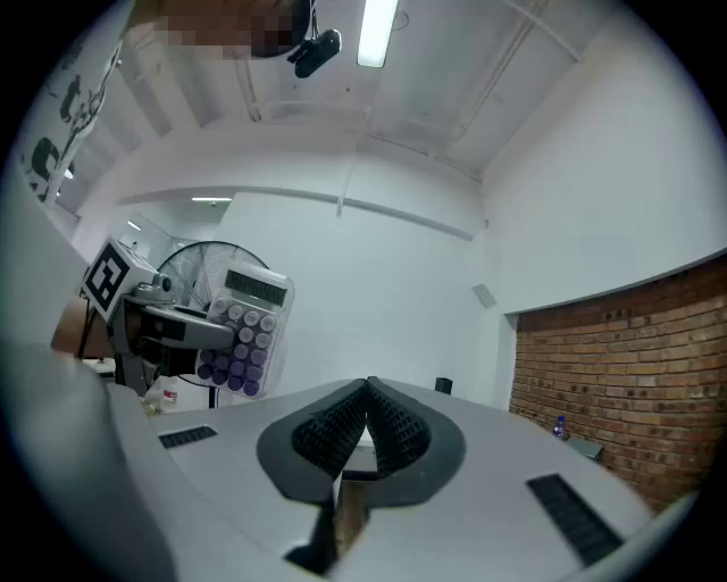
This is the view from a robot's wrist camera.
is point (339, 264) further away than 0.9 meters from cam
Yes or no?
Yes

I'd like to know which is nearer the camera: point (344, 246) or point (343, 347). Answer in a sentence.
Between point (343, 347) and point (344, 246), the nearer to the camera turns out to be point (343, 347).

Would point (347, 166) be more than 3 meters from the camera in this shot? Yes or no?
No

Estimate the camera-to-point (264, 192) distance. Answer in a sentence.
The z-distance from the camera to point (264, 192) is 1.38 meters.

